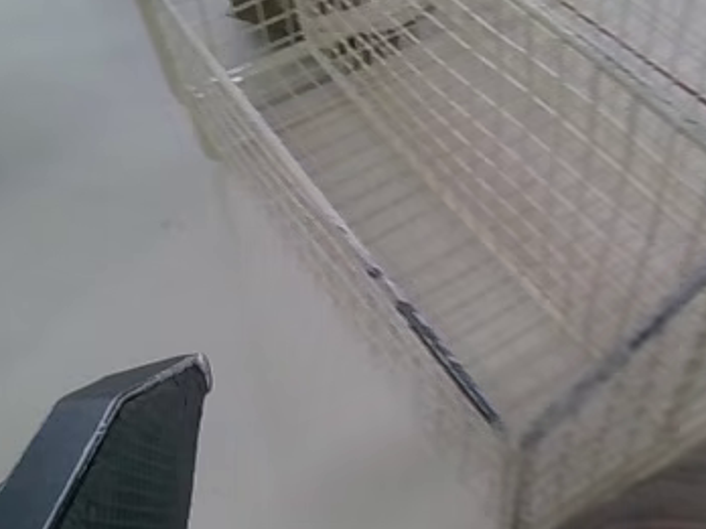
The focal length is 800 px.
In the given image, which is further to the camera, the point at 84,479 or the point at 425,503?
the point at 425,503

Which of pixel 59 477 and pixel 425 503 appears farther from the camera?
pixel 425 503

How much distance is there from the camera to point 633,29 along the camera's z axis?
0.39 m

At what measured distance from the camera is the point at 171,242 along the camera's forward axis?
1.161 ft

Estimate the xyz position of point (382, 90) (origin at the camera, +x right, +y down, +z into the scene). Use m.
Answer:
(0.015, -0.085, 0.400)

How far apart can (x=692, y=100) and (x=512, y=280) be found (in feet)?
0.42

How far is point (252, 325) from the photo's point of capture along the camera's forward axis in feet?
1.06

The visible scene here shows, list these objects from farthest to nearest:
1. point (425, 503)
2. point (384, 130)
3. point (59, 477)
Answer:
point (384, 130) > point (425, 503) > point (59, 477)

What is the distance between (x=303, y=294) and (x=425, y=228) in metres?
0.06

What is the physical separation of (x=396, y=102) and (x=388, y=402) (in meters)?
0.16

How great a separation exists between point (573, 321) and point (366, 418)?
0.09m

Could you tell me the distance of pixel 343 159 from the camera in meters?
0.37

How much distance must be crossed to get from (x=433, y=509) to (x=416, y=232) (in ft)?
0.41

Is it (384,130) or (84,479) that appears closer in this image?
(84,479)

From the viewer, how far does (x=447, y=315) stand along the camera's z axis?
1.027ft

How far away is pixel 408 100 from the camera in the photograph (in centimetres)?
39.4

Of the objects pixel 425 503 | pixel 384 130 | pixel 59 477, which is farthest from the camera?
pixel 384 130

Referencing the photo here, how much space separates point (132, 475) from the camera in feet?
0.25

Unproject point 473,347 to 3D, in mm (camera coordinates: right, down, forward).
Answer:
(47, 32, 302)

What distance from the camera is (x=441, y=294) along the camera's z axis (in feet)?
1.05

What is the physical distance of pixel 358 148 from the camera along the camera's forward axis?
1.234 ft

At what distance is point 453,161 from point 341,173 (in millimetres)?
51

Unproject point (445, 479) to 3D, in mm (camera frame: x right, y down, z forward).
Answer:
(32, 74, 269)
